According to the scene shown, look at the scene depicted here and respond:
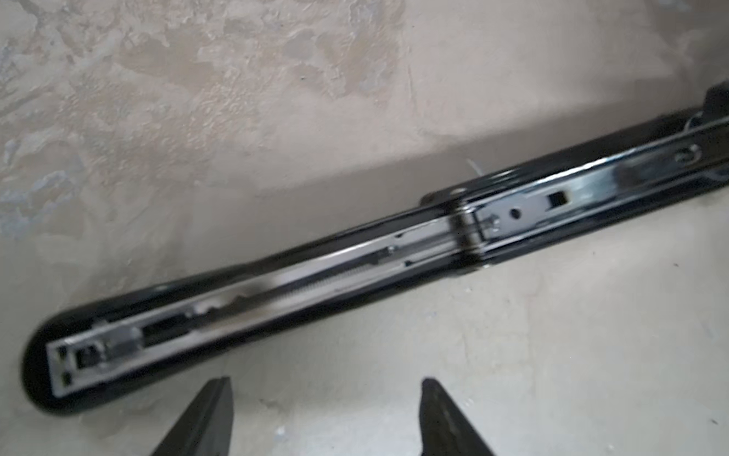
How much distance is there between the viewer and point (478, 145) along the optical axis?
6.45 inches

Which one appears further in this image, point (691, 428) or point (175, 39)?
point (691, 428)

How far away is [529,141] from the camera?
0.556 ft

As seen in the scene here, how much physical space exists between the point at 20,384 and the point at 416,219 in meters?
0.14

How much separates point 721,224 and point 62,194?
0.914ft

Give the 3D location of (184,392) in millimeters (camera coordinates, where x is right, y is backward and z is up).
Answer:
(-65, -129, -54)

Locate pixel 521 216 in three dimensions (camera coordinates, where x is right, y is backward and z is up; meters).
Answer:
(0.053, -0.135, 0.004)

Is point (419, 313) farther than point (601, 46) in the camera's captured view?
No

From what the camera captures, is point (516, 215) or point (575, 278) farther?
point (575, 278)

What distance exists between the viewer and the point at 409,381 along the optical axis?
0.15 m

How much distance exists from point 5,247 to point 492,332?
184 mm

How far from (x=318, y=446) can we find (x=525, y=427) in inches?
3.14

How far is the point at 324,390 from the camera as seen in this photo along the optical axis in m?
0.14

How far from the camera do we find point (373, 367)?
0.14 metres

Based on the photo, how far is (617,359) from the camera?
16.9 centimetres

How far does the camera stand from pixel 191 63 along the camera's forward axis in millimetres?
139

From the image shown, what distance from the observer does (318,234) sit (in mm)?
145

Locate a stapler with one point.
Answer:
[215,322]
